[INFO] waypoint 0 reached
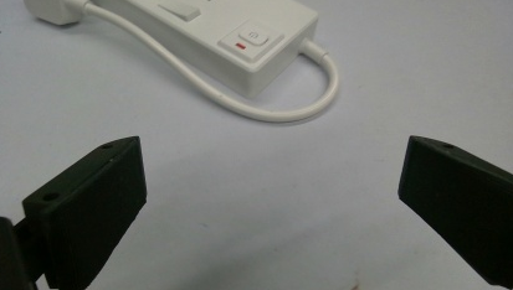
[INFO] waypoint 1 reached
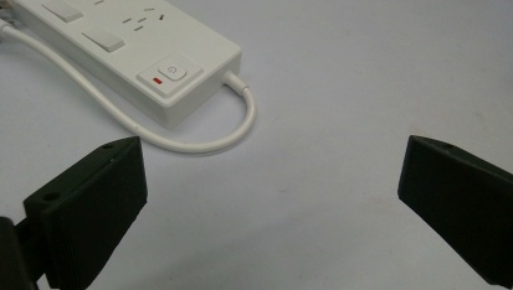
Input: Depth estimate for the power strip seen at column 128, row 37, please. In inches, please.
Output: 8
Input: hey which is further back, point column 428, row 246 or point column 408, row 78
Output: point column 408, row 78
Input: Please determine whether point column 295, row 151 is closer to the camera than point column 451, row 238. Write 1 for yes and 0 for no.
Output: 0
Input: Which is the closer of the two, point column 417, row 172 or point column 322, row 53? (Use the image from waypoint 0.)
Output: point column 417, row 172
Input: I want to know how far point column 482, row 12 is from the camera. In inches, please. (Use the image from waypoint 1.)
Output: 16
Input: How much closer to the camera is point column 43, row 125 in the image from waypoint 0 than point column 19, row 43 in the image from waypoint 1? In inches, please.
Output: 2
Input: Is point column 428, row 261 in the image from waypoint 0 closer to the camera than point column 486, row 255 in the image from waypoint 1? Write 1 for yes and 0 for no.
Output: 0
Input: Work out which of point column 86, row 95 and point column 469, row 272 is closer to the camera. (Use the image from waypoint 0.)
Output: point column 469, row 272
